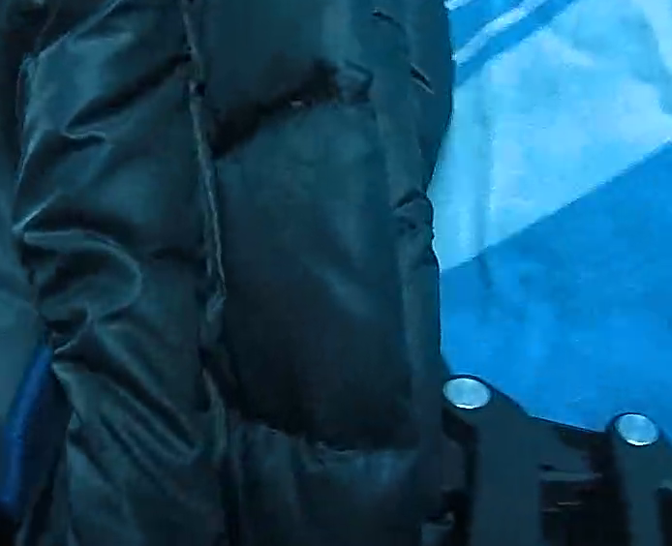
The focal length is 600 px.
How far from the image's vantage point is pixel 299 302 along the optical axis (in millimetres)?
87

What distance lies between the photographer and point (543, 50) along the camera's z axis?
11.9cm

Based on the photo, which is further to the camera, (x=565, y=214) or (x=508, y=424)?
(x=565, y=214)

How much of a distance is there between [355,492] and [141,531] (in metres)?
0.035

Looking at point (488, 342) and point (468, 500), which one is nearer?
point (468, 500)

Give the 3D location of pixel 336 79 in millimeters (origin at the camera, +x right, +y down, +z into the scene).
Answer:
(0, -28, 85)

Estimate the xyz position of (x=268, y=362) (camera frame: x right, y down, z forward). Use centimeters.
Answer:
(-1.0, 1.4, 9.0)

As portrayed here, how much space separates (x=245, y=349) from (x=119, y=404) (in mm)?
22

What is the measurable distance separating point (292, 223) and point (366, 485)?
4.0 cm

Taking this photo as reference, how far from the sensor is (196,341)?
0.095 meters

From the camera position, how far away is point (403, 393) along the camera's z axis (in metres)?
0.083

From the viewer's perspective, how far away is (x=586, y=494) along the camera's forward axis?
0.076m

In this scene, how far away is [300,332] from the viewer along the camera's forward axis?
0.286 ft

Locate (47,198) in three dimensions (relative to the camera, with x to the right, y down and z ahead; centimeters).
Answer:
(-5.0, -1.2, 9.4)

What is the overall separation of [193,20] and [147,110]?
20mm

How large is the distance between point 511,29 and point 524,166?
3.4 cm

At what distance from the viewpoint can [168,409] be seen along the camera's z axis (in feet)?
0.298

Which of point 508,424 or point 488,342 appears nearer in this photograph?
point 508,424

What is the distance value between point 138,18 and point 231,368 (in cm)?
6.4

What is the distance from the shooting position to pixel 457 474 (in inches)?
3.05

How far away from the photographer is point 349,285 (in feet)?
0.277
